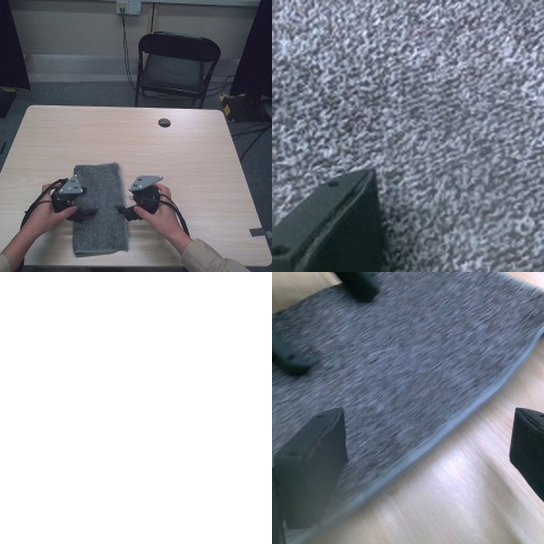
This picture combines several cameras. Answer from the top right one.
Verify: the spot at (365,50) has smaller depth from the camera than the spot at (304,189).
No
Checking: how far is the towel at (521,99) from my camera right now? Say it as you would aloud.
Eleven centimetres
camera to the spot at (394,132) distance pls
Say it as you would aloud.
Eleven centimetres
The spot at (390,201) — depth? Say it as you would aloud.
Ten centimetres
